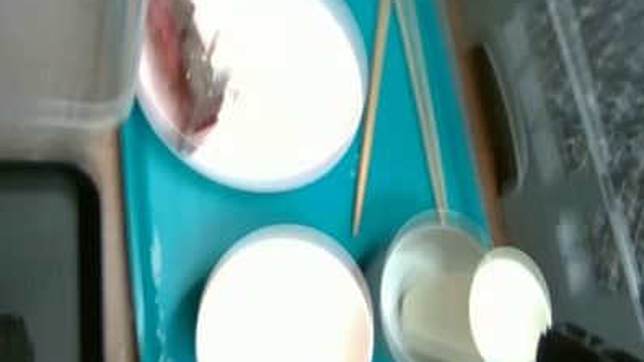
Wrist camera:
1. How far into the scene is the teal tray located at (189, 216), counting from the camera?
0.366 m.
2. Say whether the arm needs to shift left or right to align with the teal tray.
Left.
